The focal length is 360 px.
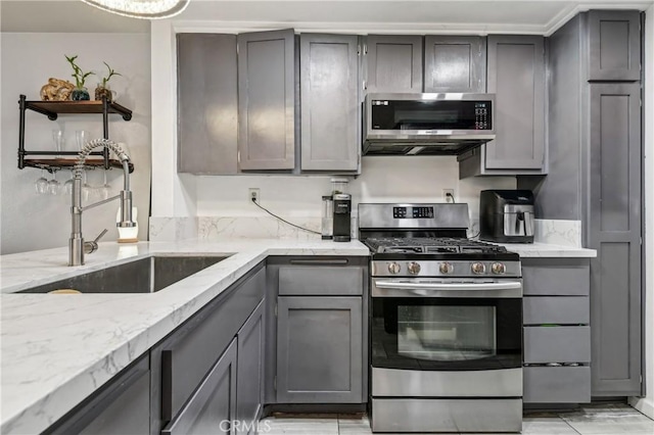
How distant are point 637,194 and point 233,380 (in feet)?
7.38

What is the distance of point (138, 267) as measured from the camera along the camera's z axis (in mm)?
1583

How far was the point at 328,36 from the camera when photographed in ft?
7.41

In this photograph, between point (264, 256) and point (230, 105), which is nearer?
point (264, 256)

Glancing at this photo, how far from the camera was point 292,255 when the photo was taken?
1948mm

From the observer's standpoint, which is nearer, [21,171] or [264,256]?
[264,256]

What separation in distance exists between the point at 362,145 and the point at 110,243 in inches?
66.0

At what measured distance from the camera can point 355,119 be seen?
2260 mm

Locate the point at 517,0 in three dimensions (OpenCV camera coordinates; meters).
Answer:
(1.06, -1.21, 2.01)

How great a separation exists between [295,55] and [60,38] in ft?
5.41

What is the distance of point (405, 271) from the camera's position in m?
1.84

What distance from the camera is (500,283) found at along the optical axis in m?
1.82

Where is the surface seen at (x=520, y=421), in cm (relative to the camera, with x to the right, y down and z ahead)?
(97, 102, 182)

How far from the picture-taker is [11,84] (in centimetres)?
245

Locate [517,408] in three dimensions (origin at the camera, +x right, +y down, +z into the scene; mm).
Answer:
(960, 965, 1822)

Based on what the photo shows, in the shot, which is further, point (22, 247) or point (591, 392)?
point (22, 247)

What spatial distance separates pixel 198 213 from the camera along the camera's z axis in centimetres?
257

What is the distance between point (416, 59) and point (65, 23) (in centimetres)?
228

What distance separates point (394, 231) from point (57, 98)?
7.64 ft

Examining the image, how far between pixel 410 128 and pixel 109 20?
2035 millimetres

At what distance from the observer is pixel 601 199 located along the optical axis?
1.97 metres
